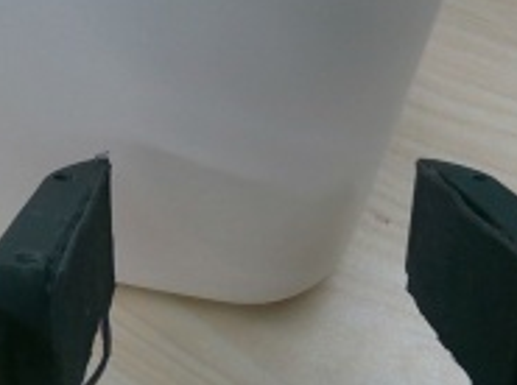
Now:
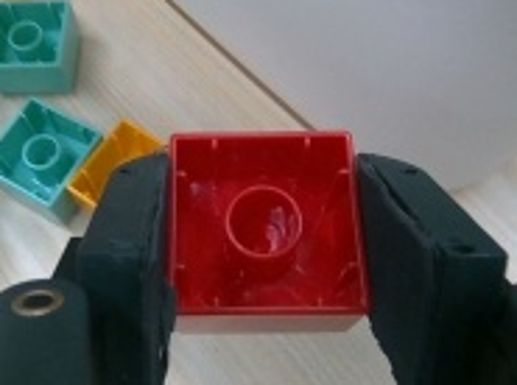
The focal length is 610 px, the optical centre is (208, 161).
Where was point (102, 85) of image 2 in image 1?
out of view
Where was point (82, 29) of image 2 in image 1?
out of view
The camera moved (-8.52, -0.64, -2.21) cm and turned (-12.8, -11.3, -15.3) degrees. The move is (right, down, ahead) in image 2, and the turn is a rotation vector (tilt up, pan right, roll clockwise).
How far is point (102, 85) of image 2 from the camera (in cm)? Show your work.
Same point in image 1: out of view, so can't triangulate
Depth by eye ~ 24.5 cm
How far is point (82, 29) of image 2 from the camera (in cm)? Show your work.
Same point in image 1: out of view, so can't triangulate
Depth by eye ~ 25.8 cm
